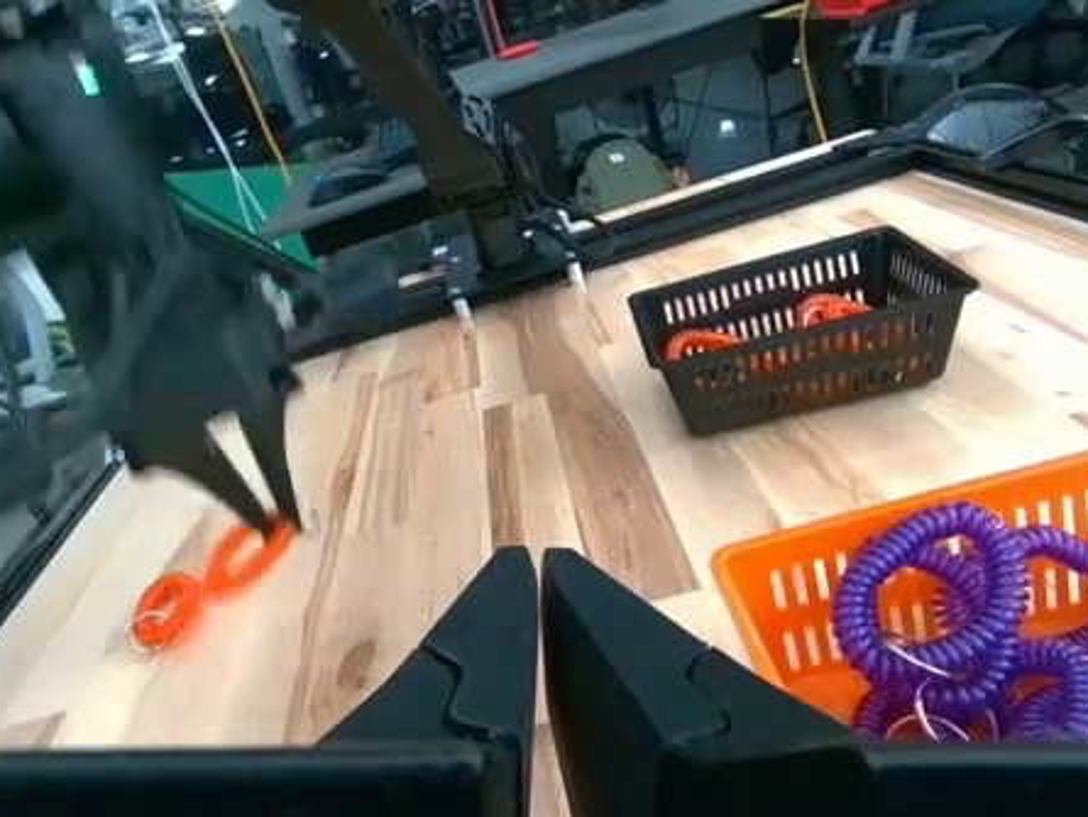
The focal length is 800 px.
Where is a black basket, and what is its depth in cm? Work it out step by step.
Position in the image: (803, 368)
Endpoints: (655, 367), (977, 286)
Span in the image = √((977 − 655)² + (367 − 286)²) = 332 px
Actual span ≈ 15.2 cm
Distance from the camera = focal length × actual span ÷ span in the image = 800 × 15.2 ÷ 332 = 36.6 cm
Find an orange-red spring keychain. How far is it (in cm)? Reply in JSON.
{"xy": [177, 598], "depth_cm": 44.9}
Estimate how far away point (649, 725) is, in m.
0.061
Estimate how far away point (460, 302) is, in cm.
72.5
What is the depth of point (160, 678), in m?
0.393
